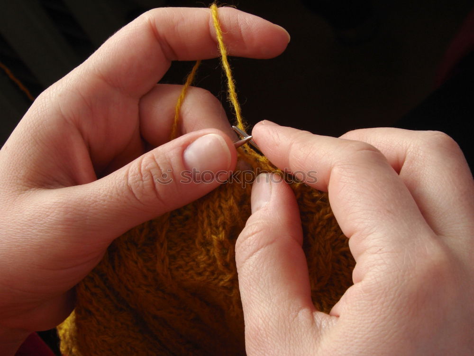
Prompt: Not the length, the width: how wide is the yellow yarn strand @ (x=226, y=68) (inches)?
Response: 0.1

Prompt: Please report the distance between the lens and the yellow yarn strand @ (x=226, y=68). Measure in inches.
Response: 8.2

